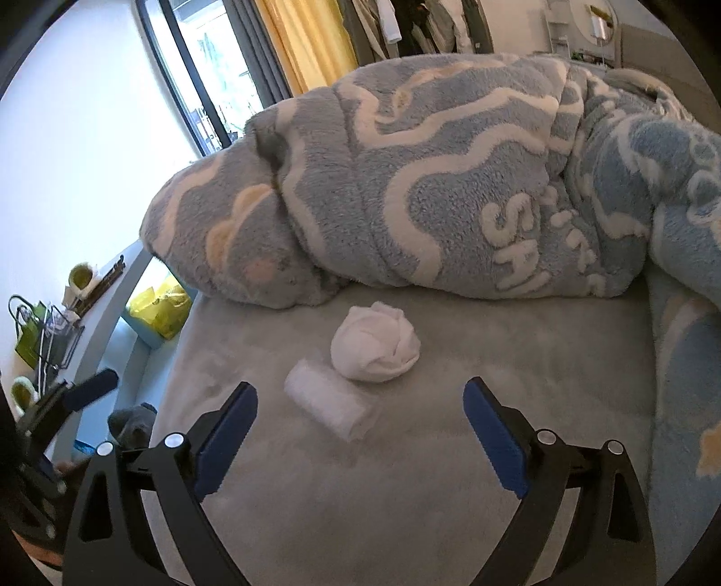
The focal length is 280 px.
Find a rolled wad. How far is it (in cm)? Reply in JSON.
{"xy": [331, 406], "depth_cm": 16.3}
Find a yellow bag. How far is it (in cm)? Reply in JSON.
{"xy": [158, 311], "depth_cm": 96.7}
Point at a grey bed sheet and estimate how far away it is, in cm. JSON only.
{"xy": [406, 473], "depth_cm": 14.3}
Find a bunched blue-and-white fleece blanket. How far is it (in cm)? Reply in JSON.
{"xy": [428, 180], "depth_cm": 17.9}
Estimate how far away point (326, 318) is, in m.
0.25
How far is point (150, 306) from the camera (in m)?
0.94
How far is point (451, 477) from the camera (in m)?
0.13
